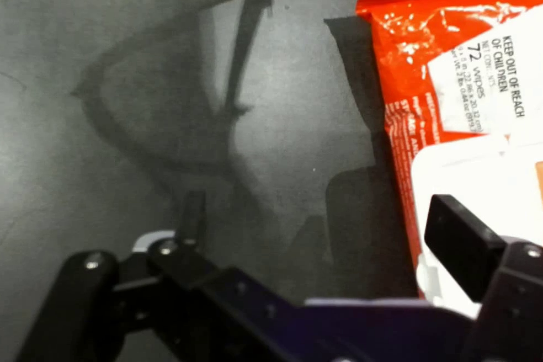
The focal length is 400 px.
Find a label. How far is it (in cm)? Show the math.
Position in the image: (514, 78)
Edges: (510, 20), (531, 121)
Span in the image = √((531 − 510)² + (121 − 20)²) = 103 px
Physical span ≈ 5.0 cm
Depth = focal length × physical span ÷ span in the image = 400 × 5.0 ÷ 103 = 19.4 cm
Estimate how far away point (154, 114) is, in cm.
21.1
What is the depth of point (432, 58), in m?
0.20
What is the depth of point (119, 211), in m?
0.21
